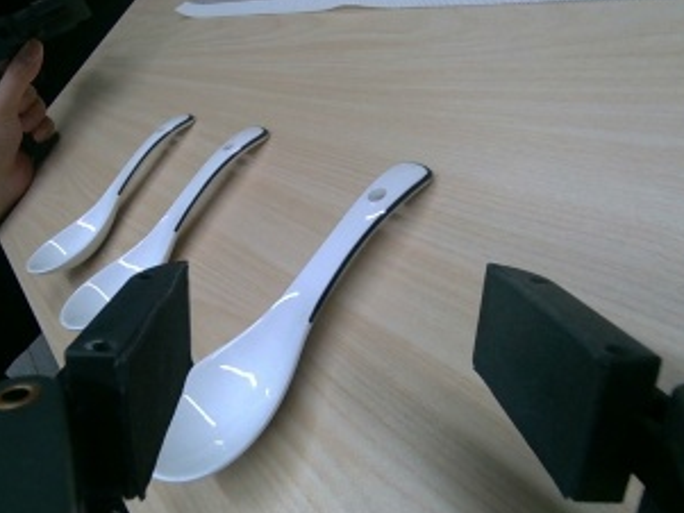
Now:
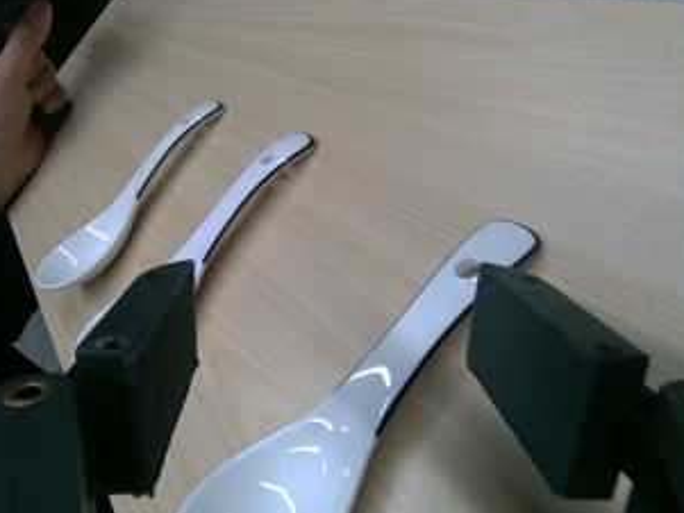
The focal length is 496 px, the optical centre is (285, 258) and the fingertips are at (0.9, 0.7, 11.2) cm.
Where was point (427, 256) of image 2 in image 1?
[351, 199]
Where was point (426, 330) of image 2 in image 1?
[344, 243]
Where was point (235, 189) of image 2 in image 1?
[199, 174]
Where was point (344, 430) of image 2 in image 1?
[283, 323]
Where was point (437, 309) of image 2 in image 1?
[353, 228]
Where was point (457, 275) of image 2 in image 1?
[370, 200]
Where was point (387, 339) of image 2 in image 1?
[314, 258]
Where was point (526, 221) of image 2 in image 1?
[421, 161]
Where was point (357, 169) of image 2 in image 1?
[300, 147]
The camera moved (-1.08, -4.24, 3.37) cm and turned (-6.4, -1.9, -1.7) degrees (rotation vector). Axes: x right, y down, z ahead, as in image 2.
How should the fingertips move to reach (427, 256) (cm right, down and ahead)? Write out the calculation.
In image 1: (351, 199)
Lens distortion: small
With the camera's turn undone = (351, 199) rotated by (6.4, 1.9, 1.7) degrees = (372, 144)
Shift in y = 144 − 256 = -112 px
Pixels from centre = 144 − 258 = -114 px
Depth = (focal length × move down − pixels from centre × move ahead) ÷ shift = (496 × (-4.24) − (-114) × 3.37) ÷ (-112) = (-2103.04 − (-384.18)) ÷ (-112) = -1718.86 ÷ (-112) = 15.3 cm
Right of the camera = (x − centre x) × depth ÷ focal length = (427 − 285) × 15.3 ÷ 496 = 4.4 cm
Down from the camera = (y − centre y) × depth ÷ focal length = (256 − 258) × 15.3 ÷ 496 = -0.1 cm
Offset = (right, down, depth) − fingertips = (4.4, -0.1, 15.3) − (0.9, 0.7, 11.2) = (3.5, -0.8, 4.1) cm
Would closing now pinch that exact spot? no
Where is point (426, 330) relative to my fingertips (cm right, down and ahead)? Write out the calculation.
In image 1: (344, 243)
Lens distortion: small
With the camera's turn undone = (344, 243) rotated by (6.4, 1.9, 1.7) degrees = (363, 189)
Shift in y = 189 − 330 = -141 px
Pixels from centre = 189 − 258 = -69 px
Depth = (focal length × move down − pixels from centre × move ahead) ÷ shift = (496 × (-4.24) − (-69) × 3.37) ÷ (-141) = (-2103.04 − (-232.53)) ÷ (-141) = -1870.51 ÷ (-141) = 13.3 cm
Right of the camera = (x − centre x) × depth ÷ focal length = (426 − 285) × 13.3 ÷ 496 = 3.8 cm
Down from the camera = (y − centre y) × depth ÷ focal length = (330 − 258) × 13.3 ÷ 496 = 1.9 cm
Offset = (right, down, depth) − fingertips = (3.8, 1.9, 13.3) − (0.9, 0.7, 11.2) = (2.9, 1.2, 2.1) cm
Would closing now pinch that exact spot? no
